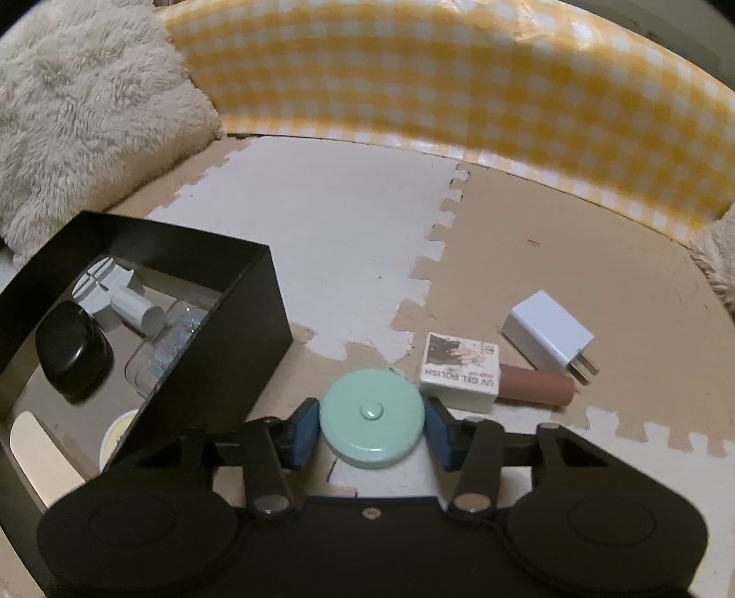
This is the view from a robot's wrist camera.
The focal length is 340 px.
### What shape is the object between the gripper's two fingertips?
Round, like a flat disc

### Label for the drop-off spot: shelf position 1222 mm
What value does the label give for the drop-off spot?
1222 mm

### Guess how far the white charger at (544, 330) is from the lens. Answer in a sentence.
Measured from the camera, the white charger at (544, 330) is 17.2 centimeters away.

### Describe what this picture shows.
A black gripper has its fingers on either side of a mint green disc on a white and beige surface, with a few small items and an open black box nearby and a yellow and white checked cloth behind.

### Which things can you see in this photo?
There is a mint green disc, a small UV gel polish carton, a brown tube-like item, a white plug-in charger, an open black box of small items, fluffy cushions and a yellow checked cloth.

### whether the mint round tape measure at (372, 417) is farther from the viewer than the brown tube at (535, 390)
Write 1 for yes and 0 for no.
0

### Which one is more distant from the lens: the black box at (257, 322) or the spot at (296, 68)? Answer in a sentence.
As for the black box at (257, 322) and the spot at (296, 68), the farther away is the spot at (296, 68).

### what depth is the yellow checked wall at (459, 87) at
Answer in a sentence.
The z-distance from the camera to the yellow checked wall at (459, 87) is 30.3 centimeters.

